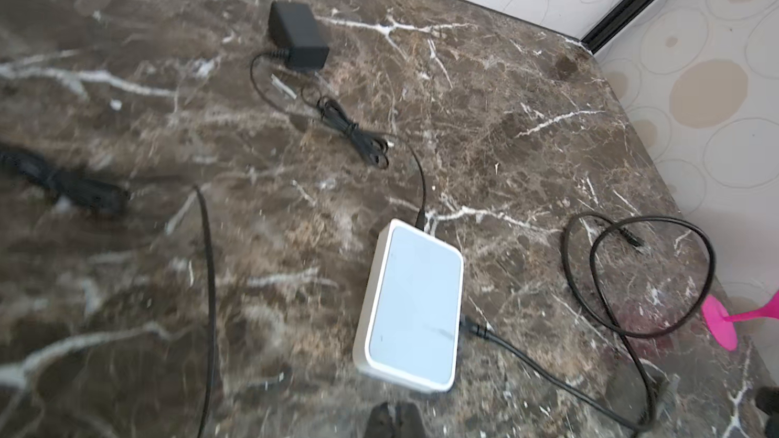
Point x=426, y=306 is 2.1 cm above the work surface.
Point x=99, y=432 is 0.0 cm above the work surface.
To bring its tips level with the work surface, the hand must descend 13.9 cm.
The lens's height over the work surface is 23.5 cm.
